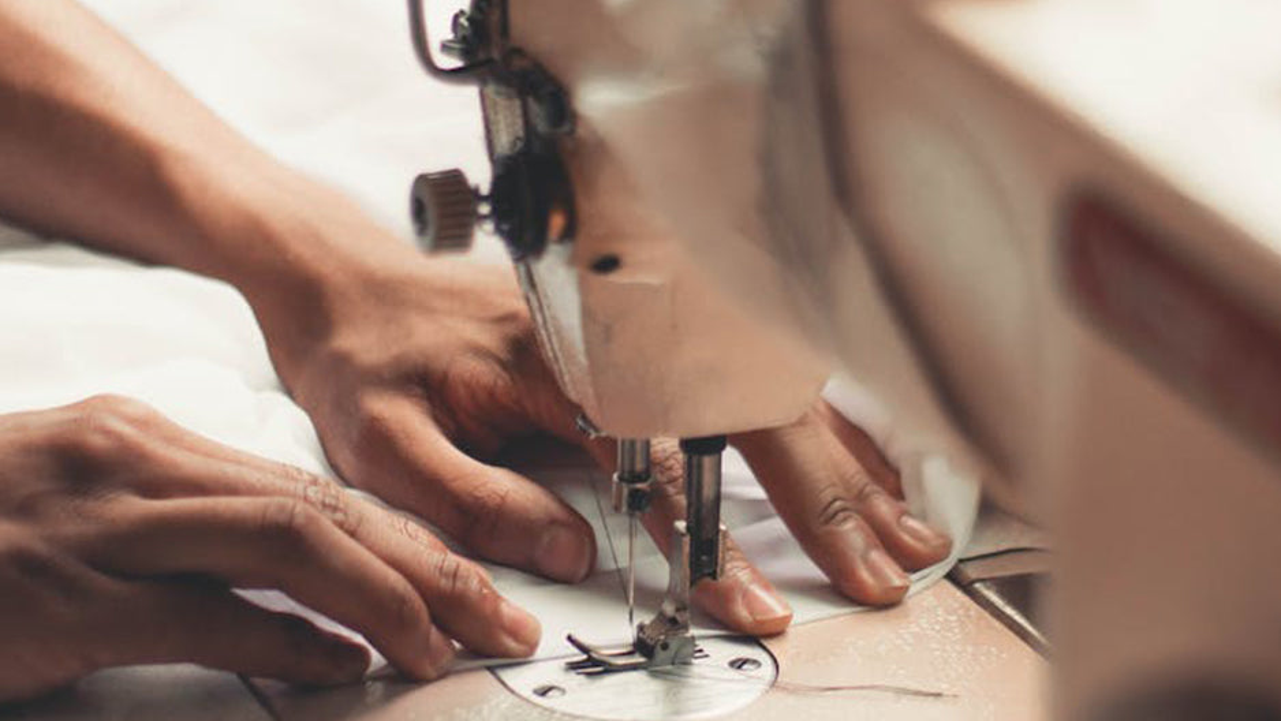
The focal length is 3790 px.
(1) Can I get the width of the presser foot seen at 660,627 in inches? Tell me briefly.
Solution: About 0.5 inches across.
